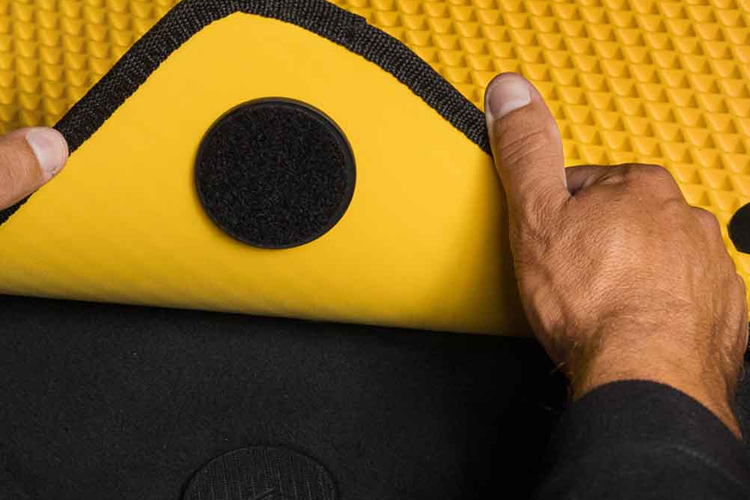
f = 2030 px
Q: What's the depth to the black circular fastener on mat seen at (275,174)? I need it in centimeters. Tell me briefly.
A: I'd estimate 79.0 centimeters.
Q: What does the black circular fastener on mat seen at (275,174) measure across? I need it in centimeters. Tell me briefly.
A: Just about 6.2 centimeters.
